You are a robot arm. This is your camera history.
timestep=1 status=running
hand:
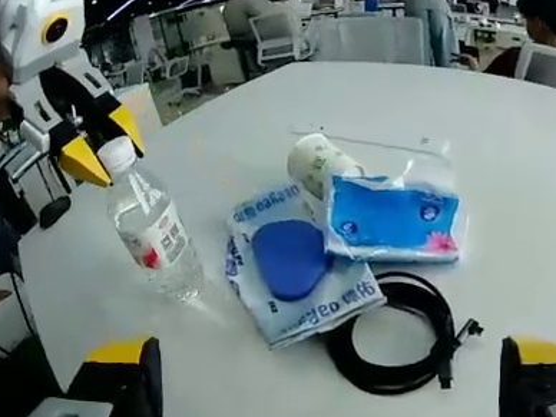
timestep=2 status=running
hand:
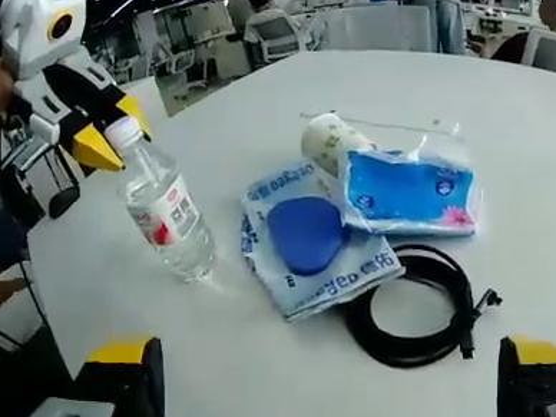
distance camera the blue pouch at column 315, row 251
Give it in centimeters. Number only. 30.1
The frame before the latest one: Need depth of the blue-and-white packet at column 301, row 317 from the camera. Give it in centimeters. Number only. 26.0
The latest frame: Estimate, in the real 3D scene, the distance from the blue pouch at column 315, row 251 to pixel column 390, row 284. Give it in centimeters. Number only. 8.1
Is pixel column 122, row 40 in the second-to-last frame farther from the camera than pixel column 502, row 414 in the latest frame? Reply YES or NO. YES.
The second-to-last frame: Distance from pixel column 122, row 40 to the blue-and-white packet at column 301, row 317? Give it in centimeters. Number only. 698.2
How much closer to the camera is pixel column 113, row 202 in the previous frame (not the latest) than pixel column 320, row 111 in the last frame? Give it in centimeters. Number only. 38.3
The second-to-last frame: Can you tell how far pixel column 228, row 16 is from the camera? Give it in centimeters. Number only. 334.2
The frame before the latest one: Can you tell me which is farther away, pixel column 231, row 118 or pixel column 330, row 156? pixel column 231, row 118
